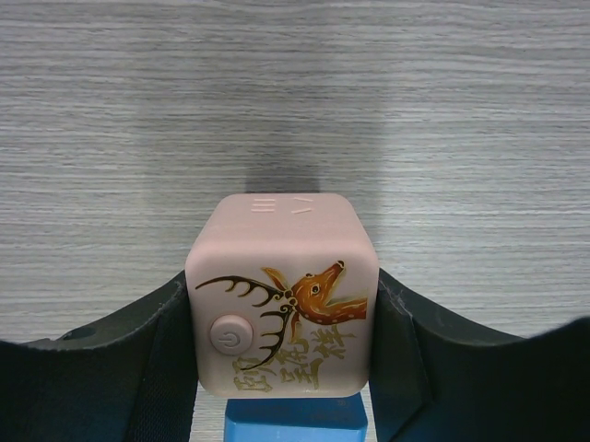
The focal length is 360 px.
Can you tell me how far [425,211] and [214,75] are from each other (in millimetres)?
119

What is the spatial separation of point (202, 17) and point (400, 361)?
0.154m

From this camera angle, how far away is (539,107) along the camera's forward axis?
16.8cm

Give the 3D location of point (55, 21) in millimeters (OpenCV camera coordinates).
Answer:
(-103, -87, 154)

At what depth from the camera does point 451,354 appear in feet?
0.208

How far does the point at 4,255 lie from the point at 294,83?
17.0 cm

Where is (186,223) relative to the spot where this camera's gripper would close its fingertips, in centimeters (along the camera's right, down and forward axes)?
(-5.1, -1.8, 3.1)

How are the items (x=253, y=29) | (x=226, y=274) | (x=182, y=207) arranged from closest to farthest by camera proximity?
(x=226, y=274)
(x=253, y=29)
(x=182, y=207)

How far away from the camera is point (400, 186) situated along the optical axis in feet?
0.581

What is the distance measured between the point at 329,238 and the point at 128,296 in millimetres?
135

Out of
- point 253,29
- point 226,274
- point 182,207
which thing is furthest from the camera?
point 182,207

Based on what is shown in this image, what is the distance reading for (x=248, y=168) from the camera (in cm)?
17.3

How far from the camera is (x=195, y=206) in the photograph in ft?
0.584

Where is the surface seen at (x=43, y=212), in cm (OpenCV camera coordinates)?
(-12.5, -0.5, 17.7)

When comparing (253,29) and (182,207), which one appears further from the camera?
(182,207)

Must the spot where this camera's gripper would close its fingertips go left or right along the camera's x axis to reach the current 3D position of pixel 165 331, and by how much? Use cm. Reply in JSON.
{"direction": "left", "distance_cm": 3.0}

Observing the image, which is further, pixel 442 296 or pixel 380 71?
pixel 442 296

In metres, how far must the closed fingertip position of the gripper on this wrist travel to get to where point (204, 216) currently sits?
0.056

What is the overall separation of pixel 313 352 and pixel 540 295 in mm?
154

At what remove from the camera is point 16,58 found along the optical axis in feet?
0.518

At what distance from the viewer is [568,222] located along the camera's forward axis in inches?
7.25

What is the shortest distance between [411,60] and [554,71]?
0.066 metres

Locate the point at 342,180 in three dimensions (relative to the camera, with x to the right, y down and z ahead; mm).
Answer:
(23, -21, 176)

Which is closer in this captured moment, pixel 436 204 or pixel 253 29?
pixel 253 29

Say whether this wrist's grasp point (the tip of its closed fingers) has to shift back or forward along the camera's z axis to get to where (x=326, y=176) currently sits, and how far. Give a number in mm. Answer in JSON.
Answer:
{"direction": "forward", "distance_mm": 26}

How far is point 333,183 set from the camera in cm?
17.6

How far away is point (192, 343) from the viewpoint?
0.115 m
